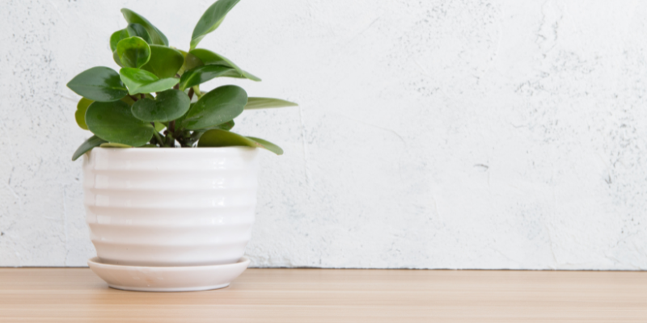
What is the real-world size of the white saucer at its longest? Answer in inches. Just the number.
4.9
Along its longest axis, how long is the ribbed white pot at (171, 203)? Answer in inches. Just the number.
5.5
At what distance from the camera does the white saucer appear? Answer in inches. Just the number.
24.5
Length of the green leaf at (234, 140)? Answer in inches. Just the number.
2.8
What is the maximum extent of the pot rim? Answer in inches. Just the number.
5.6
